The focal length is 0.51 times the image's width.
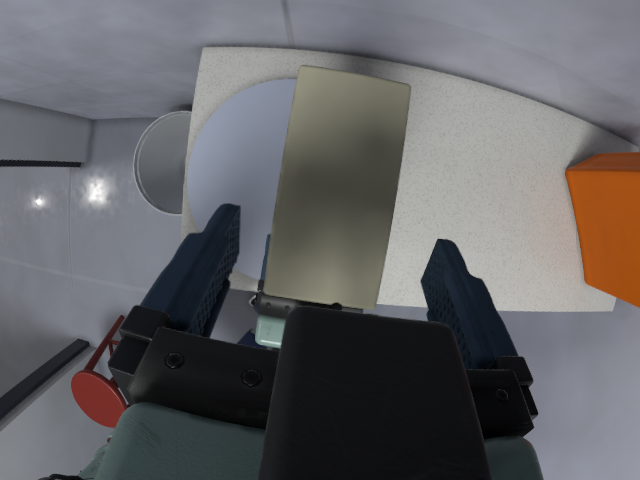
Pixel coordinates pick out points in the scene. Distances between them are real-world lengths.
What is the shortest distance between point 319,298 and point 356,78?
132 millimetres

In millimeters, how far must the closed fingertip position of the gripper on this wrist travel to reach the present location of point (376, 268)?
42

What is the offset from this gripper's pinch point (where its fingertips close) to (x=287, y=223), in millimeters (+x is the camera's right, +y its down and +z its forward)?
(-27, -12, 26)

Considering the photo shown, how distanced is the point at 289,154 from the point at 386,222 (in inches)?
2.67

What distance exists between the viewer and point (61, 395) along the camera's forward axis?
40.58 inches

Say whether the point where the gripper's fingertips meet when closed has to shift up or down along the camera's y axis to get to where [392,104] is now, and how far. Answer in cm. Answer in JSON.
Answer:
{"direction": "up", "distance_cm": 8.2}

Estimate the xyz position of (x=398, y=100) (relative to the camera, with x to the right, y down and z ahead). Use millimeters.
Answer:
(46, -82, 177)

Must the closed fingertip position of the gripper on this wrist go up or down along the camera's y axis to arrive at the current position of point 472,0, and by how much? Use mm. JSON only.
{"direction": "up", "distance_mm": 263}

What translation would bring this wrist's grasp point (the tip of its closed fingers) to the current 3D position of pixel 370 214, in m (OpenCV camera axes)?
(0.021, -0.017, 0.027)

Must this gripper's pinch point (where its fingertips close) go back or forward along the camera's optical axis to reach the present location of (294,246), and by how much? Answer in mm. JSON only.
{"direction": "forward", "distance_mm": 28}

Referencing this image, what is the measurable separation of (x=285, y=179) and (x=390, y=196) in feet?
0.20

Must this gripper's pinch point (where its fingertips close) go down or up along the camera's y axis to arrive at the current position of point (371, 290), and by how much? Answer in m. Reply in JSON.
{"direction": "down", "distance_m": 0.027}

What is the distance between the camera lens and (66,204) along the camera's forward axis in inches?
48.75

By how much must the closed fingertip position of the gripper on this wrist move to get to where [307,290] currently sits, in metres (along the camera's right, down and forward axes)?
(-0.015, 0.027, 0.031)

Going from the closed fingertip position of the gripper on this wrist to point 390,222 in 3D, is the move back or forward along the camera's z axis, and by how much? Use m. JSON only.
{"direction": "forward", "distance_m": 0.028}

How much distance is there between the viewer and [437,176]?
52.0 centimetres

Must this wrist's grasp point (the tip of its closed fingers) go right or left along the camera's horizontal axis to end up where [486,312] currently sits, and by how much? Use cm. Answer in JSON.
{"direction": "right", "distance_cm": 5.4}

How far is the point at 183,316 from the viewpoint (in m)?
0.09

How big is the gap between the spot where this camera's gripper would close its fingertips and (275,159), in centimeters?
36.4

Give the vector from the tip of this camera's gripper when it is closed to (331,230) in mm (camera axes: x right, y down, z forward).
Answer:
(-2, -8, 27)
